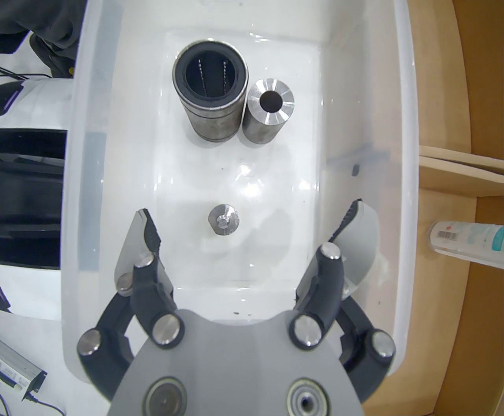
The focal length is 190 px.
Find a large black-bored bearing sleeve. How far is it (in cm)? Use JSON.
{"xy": [212, 106], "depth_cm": 12.7}
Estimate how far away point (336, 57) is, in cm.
18.4
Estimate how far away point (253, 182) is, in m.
0.199
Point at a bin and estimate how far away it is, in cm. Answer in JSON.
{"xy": [402, 118], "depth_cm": 10.9}
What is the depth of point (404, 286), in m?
0.108
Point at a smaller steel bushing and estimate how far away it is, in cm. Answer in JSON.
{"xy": [269, 110], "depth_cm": 15.9}
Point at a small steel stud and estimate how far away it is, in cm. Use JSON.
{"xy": [224, 220], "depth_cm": 14.5}
